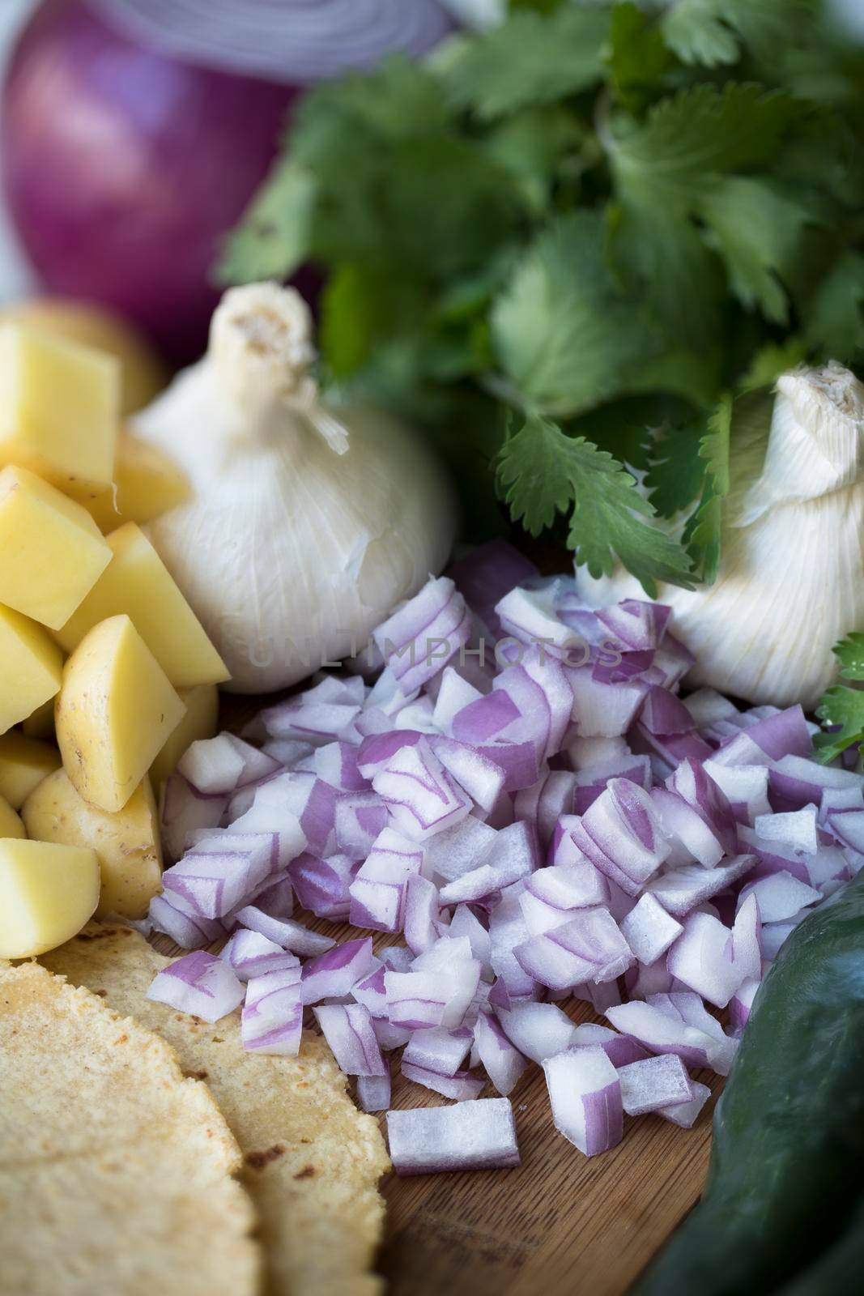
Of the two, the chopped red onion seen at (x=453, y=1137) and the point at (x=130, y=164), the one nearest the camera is the chopped red onion seen at (x=453, y=1137).
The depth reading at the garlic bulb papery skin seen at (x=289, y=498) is 260 mm.
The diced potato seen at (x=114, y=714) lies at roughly 230 mm from the camera.
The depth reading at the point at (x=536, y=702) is 246 mm.
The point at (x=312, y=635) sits 263 mm from the camera.
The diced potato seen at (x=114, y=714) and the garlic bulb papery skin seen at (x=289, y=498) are 46 mm apart.
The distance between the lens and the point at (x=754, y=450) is 256 mm.
